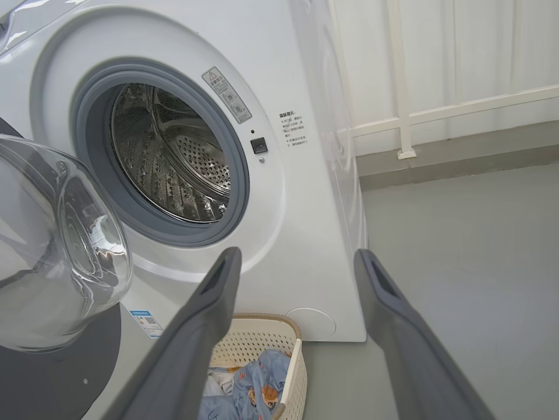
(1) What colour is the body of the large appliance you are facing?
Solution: The body of the appliance is white.
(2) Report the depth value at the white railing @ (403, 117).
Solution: approx. 104.7 centimetres
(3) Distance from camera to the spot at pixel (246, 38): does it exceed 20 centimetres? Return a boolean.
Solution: true
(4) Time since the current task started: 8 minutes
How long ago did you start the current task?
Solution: 8 minutes ago
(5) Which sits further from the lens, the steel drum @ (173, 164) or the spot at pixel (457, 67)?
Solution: the spot at pixel (457, 67)
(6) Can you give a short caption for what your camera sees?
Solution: Open front-loader beside a laundry basket
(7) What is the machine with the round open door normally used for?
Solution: Washing laundry
